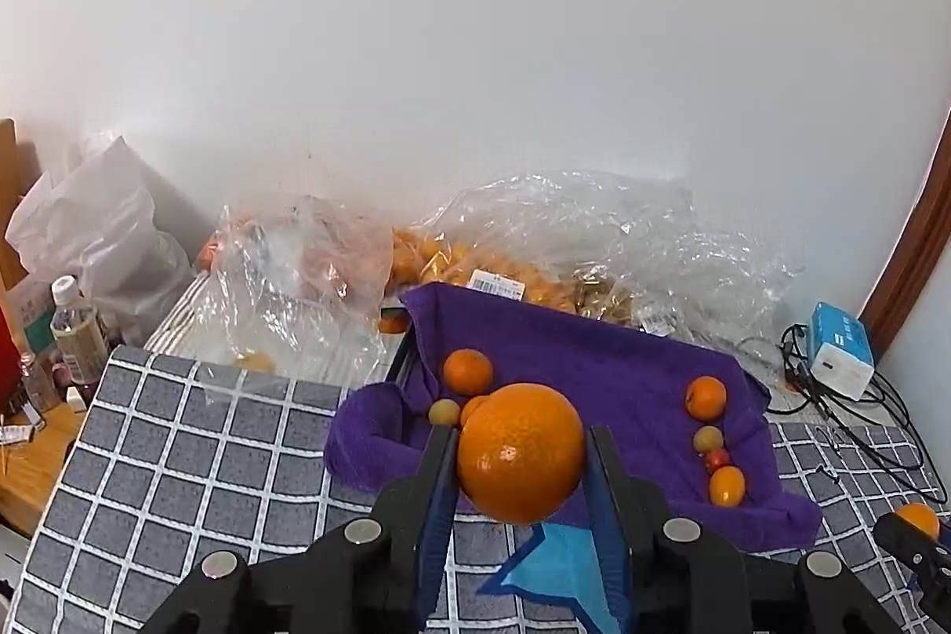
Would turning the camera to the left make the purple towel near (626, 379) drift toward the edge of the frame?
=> Yes.
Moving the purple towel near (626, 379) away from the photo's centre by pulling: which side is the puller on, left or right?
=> Right.
